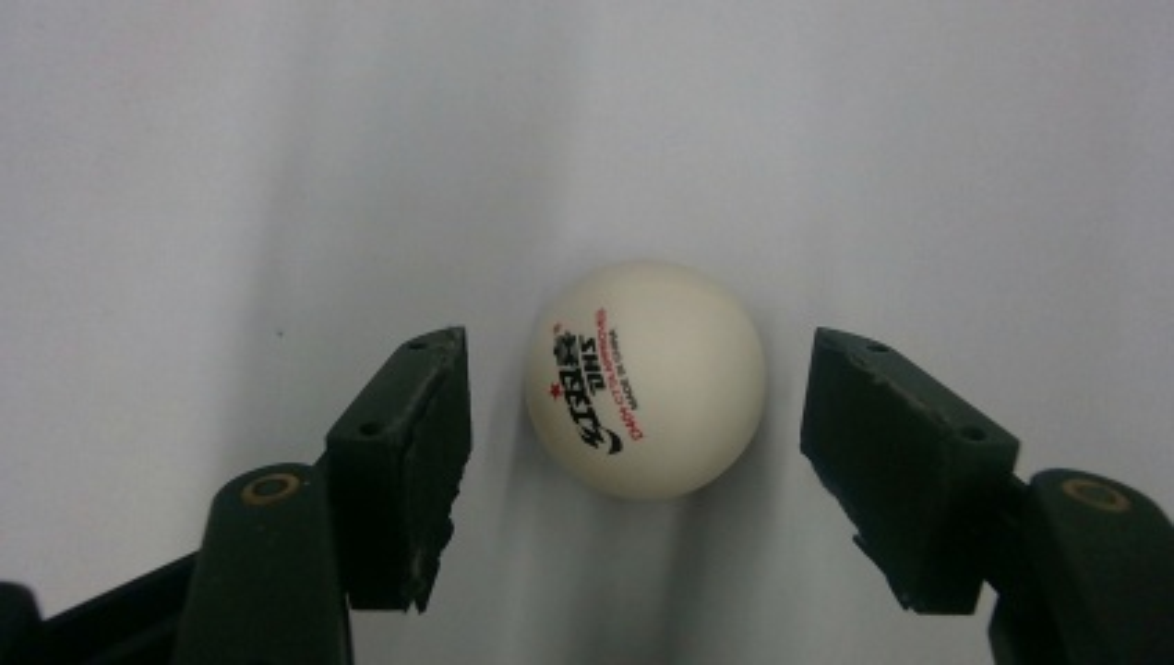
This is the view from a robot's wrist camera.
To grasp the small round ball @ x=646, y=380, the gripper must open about 1.4 inches.
